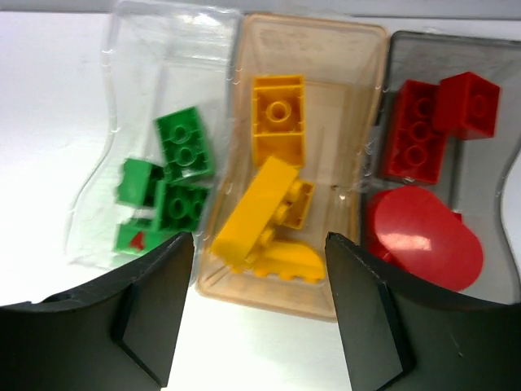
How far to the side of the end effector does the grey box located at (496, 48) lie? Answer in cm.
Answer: It comes to 12.7 cm to the right.
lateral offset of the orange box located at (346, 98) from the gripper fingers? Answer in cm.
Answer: 6.4 cm to the right, approximately.
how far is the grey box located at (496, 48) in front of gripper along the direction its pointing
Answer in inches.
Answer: 3.5 in.
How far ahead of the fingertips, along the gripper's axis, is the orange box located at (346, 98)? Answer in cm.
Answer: 12.6 cm forward.
